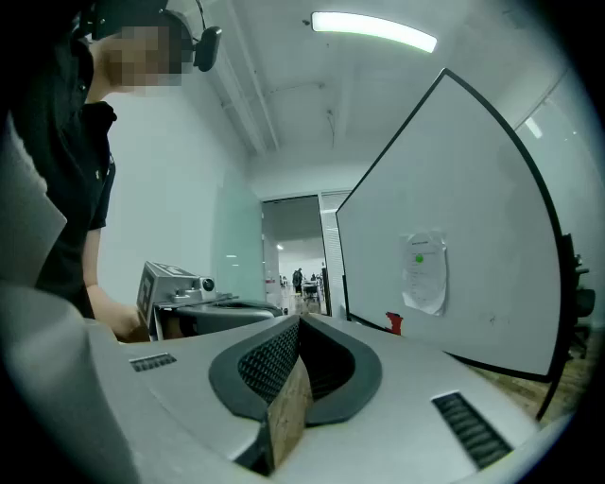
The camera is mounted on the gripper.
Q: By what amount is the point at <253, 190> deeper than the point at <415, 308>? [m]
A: 1.77 metres
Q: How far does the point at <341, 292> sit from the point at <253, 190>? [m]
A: 2.04 metres
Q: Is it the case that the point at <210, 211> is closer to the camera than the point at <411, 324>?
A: No
